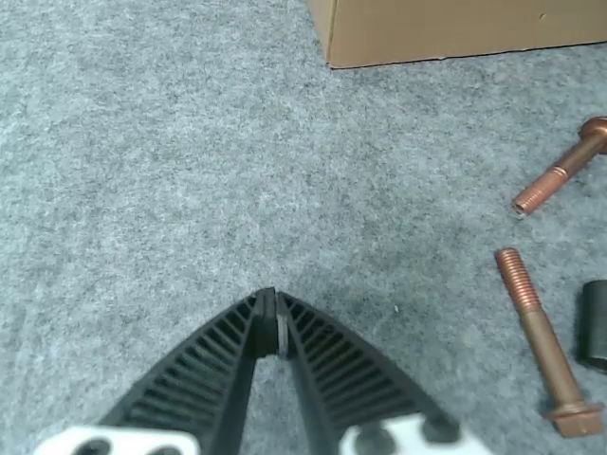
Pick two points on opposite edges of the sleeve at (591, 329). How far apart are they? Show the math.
Real size ≈ 3.4 cm
Opposite edges: (591, 282), (591, 365)
Size in pixels = 365 - 282 = 83 px
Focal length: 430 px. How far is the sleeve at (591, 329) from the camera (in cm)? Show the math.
Depth = focal length · real size / size in pixels = 430 · 3.4 / 83 = 17.6 cm
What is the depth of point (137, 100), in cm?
22.3
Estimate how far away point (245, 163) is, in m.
0.209
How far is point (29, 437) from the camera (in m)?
0.151
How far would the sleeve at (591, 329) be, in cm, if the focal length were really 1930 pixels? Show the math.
Depth = focal length · real size / size in pixels = 1930 · 3.4 / 83 = 79.1 cm
